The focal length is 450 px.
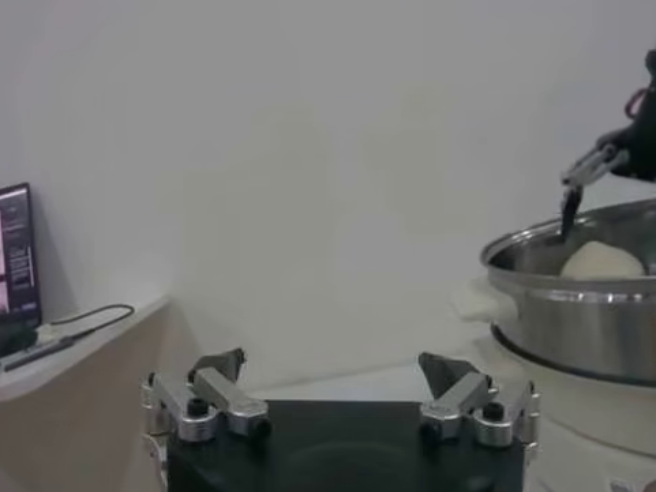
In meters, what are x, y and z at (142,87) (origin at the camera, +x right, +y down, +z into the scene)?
(-0.319, -0.271, 0.760)

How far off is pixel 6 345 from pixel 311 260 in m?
0.447

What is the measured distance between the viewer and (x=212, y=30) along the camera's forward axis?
73.5 cm

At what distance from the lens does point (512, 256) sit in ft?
1.596

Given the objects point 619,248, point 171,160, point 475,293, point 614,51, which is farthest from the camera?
point 171,160

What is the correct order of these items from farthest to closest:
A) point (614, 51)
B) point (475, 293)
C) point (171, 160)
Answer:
1. point (171, 160)
2. point (614, 51)
3. point (475, 293)

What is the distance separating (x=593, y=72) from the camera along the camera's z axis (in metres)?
0.663

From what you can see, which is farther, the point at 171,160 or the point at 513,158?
the point at 171,160

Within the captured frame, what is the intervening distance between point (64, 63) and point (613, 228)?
877 millimetres

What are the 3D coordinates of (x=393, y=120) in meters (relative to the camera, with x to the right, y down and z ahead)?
(0.103, -0.198, 0.713)

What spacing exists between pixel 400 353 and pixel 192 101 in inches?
21.64

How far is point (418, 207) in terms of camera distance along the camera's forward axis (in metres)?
0.724

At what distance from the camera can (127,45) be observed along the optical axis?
756 millimetres

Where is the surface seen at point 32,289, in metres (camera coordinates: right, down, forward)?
(-0.521, 0.077, 0.768)

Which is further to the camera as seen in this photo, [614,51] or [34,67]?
[34,67]

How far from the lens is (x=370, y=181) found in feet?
2.392

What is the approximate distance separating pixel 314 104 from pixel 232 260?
0.972 ft

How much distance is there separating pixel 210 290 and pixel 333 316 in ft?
0.725

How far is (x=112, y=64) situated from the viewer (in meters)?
0.762

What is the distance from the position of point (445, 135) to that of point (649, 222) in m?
0.311

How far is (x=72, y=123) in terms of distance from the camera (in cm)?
78.2

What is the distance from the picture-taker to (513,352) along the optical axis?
39.2 cm

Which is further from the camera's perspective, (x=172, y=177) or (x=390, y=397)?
(x=172, y=177)
